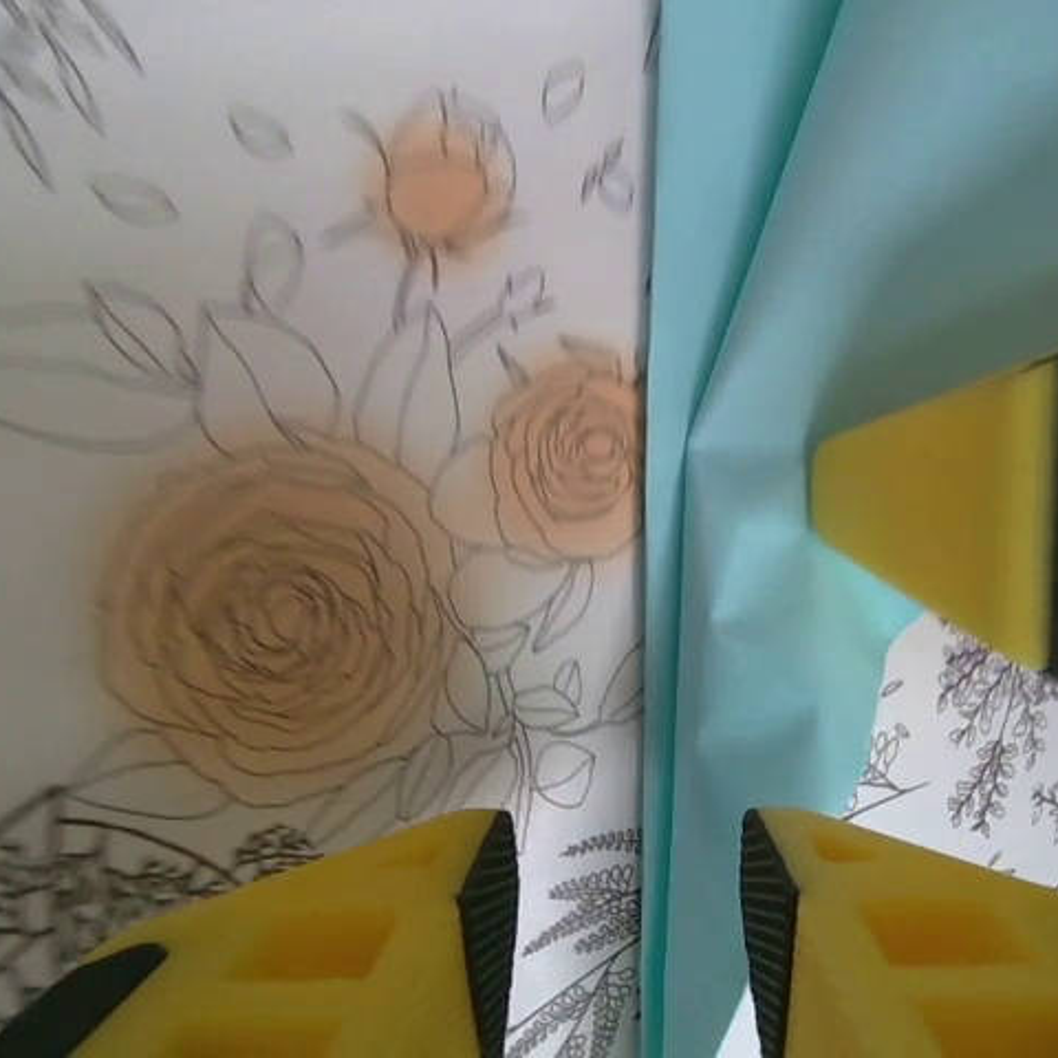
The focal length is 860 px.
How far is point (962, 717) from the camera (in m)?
0.15
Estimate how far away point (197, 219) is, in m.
0.09
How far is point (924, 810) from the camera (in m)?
0.15
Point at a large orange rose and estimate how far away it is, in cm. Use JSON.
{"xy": [281, 638], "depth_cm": 9.9}
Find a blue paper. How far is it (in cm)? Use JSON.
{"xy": [922, 247], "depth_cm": 12.5}
